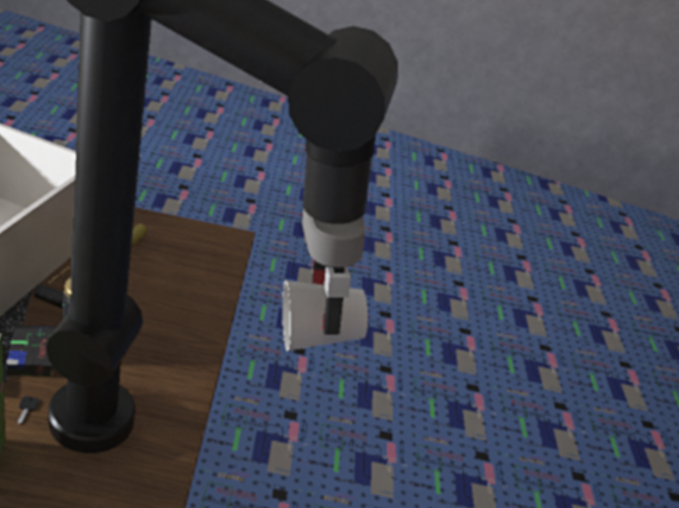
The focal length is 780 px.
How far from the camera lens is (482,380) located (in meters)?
2.81

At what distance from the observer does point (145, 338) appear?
1.32m

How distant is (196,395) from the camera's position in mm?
1237

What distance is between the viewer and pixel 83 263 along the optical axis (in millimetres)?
936

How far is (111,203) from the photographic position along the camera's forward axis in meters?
0.89

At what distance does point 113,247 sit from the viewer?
0.93m

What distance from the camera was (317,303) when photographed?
3.011 ft

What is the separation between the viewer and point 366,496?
2.27m

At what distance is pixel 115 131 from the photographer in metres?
0.83
